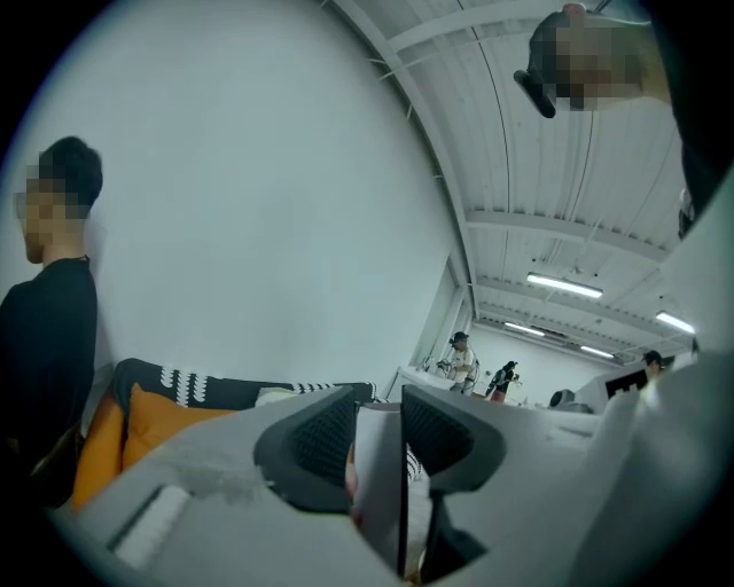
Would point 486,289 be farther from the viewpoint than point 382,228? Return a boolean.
true
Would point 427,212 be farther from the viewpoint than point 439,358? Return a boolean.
false
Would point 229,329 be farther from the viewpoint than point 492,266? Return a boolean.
false
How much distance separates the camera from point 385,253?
roughly 113 cm
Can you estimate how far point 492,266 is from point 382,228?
roughly 265 cm
